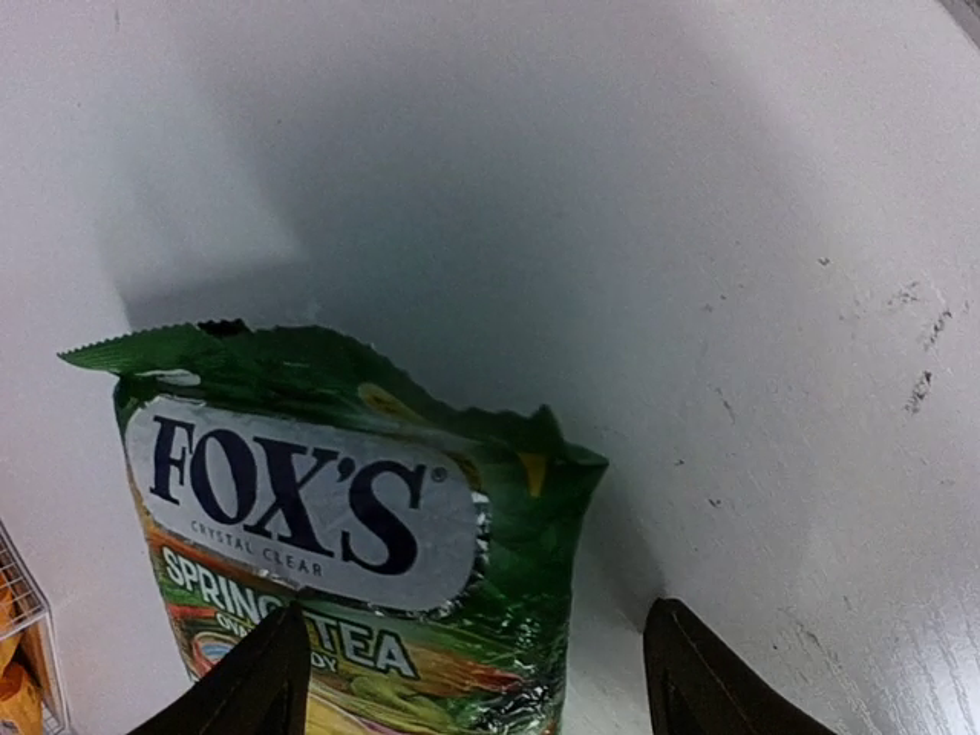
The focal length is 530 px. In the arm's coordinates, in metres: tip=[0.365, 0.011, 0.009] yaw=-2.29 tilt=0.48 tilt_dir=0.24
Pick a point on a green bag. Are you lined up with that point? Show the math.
Green bag: at (297, 473)
Where the gripper would land: (475, 636)
Error right in the picture ≈ -0.030 m
Error up in the picture ≈ 0.033 m
Picture right, in the arm's axes = (cos(yaw), sin(yaw)) = (cos(-2.29), sin(-2.29)) = (-0.659, -0.752)
Picture up, in the arm's axes = (-sin(yaw), cos(yaw)) = (0.752, -0.659)
Move = error right × picture right + error up × picture up = -0.030 × (-0.659, -0.752) + 0.033 × (0.752, -0.659) = (0.045, 0.001) m
Target = tip + move = (0.365, 0.011) + (0.045, 0.001) = (0.410, 0.012) m
Distance to move = √(0.045² + 0.001²) = 0.045 m
Lined up (within 0.02 m)? 0.045 ≥ 0.02, so no
